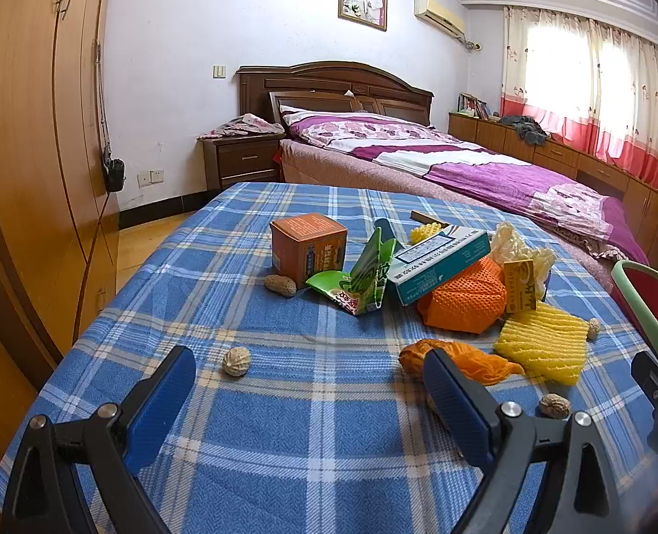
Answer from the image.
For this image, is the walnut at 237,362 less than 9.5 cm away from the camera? No
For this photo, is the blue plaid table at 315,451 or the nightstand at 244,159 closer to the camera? The blue plaid table is nearer.
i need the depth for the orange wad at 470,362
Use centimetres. Its depth is about 15.0 cm.
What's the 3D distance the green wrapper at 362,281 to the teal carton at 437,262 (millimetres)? Roughly 60 mm in a straight line.
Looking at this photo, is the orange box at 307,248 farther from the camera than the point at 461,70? No
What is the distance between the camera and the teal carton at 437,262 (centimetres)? Its depth is about 20.0 cm.
